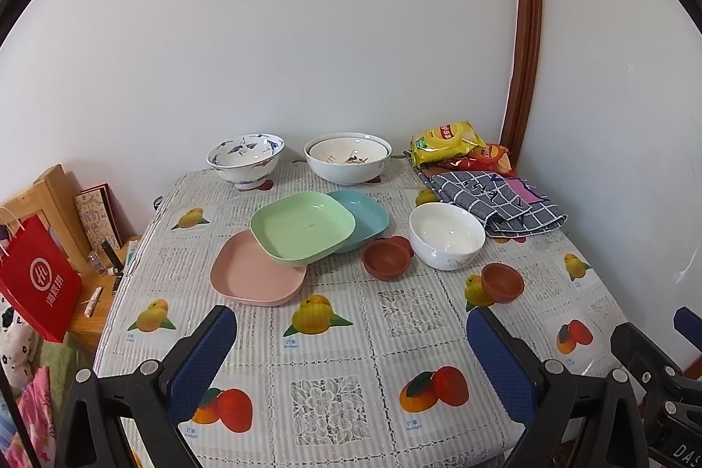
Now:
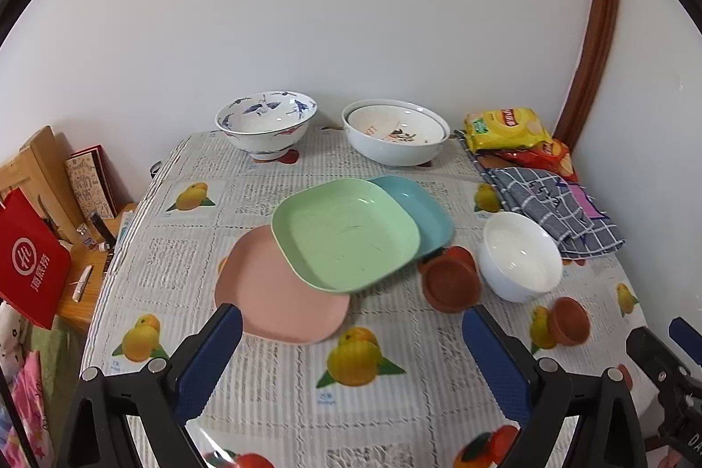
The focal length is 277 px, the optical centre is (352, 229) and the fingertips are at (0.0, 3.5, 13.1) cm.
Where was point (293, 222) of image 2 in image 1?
[266, 225]
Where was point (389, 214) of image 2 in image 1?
[335, 213]
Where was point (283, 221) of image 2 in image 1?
[260, 225]
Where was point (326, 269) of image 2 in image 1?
[290, 253]
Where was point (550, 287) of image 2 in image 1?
[474, 253]
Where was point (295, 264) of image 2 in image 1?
[268, 249]
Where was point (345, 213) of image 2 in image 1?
[304, 217]
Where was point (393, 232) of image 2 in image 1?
[339, 225]
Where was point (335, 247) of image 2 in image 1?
[297, 239]
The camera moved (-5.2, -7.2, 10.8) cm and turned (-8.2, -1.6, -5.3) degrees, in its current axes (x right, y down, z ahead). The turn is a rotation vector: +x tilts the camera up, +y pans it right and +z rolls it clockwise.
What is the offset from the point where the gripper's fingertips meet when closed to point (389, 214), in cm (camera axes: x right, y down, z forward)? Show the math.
Same point in image 1: (335, 213)
Lens distortion: small
Corrected for the turn = (335, 213) rotated by (8.2, 1.6, 5.3) degrees = (346, 172)
Parallax in x = 346 - 389 = -43 px
Pixels from centre = 346 - 352 = -6 px
Depth = (focal length * move right - pixels from centre * move ahead) / parallax = (277 * (-5.2) - (-6) * 10.8) / (-43) = (-1440.4 - (-64.8)) / (-43) = -1375.6 / (-43) = 32.0 cm
Right of the camera = (x - centre x) * depth / focal length = (389 - 352) * 32.0 / 277 = 4.3 cm
Down from the camera = (y - centre y) * depth / focal length = (214 - 229) * 32.0 / 277 = -1.7 cm
Offset = (right, down, depth) - fingertips = (4.3, -1.7, 32.0) - (0.0, 3.5, 13.1) = (4.3, -5.2, 18.9) cm
Would closing now pinch that exact spot? no
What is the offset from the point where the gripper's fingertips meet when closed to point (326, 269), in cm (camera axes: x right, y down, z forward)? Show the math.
Same point in image 1: (290, 253)
Lens distortion: small
Corrected for the turn = (290, 253) rotated by (8.2, 1.6, 5.3) degrees = (298, 208)
Parallax in y = 208 - 269 = -61 px
Pixels from centre = 208 - 229 = -21 px
Depth = (focal length * move down - pixels from centre * move ahead) / parallax = (277 * (-7.2) - (-21) * 10.8) / (-61) = (-1994.4 - (-226.8)) / (-61) = -1767.6 / (-61) = 29.0 cm
Right of the camera = (x - centre x) * depth / focal length = (326 - 352) * 29.0 / 277 = -2.7 cm
Down from the camera = (y - centre y) * depth / focal length = (269 - 229) * 29.0 / 277 = 4.2 cm
Offset = (right, down, depth) - fingertips = (-2.7, 4.2, 29.0) - (0.0, 3.5, 13.1) = (-2.7, 0.7, 15.9) cm
Would closing now pinch that exact spot? no
